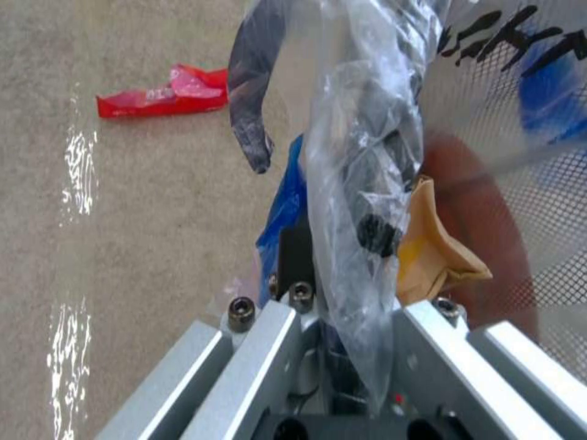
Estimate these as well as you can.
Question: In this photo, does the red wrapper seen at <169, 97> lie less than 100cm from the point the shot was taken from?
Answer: yes

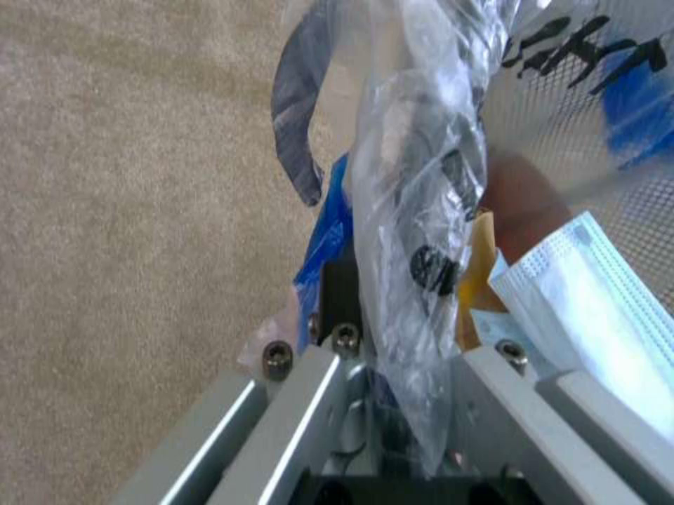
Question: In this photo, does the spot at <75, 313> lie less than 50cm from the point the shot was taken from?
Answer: yes

